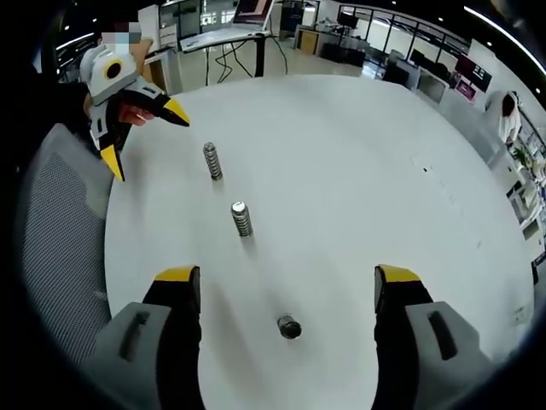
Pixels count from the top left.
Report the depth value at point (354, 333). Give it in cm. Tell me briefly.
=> From the lens, point (354, 333) is about 13.9 centimeters away.
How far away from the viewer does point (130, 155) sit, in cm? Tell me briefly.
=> The z-distance from the camera to point (130, 155) is 27.7 centimeters.
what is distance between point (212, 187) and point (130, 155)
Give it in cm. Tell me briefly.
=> Point (212, 187) and point (130, 155) sit about 23.0 centimeters from each other.
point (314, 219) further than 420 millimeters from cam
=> No
